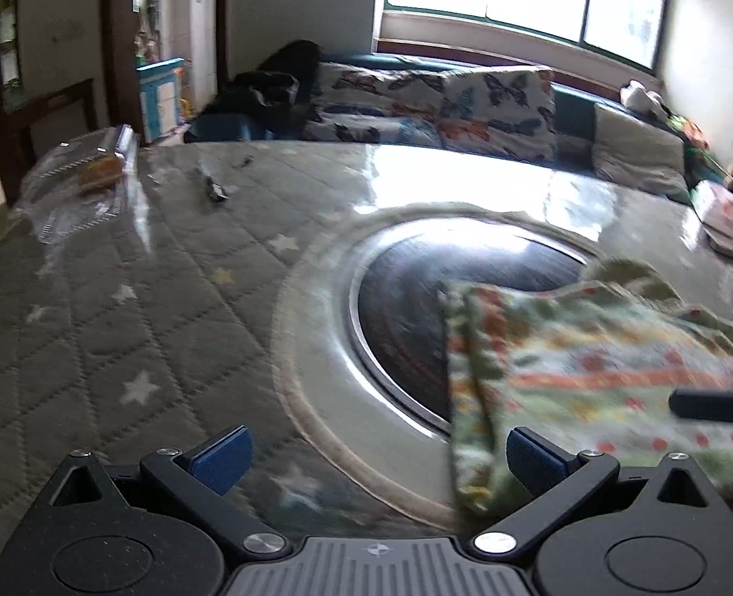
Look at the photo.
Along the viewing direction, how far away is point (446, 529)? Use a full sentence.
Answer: From where the picture was taken, point (446, 529) is about 0.14 meters away.
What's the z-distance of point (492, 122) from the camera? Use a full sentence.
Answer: Point (492, 122) appears at a camera distance of 1.65 meters.
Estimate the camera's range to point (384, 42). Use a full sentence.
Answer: Along the camera's viewing axis, point (384, 42) is 1.89 meters out.
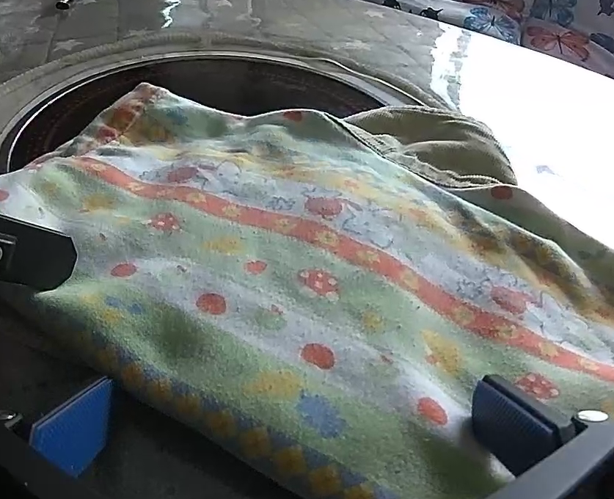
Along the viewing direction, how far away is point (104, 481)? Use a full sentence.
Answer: From where the picture was taken, point (104, 481) is about 0.13 meters away.
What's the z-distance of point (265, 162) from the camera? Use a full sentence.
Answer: Point (265, 162) appears at a camera distance of 0.23 meters.
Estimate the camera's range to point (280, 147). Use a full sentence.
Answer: Along the camera's viewing axis, point (280, 147) is 0.24 meters out.
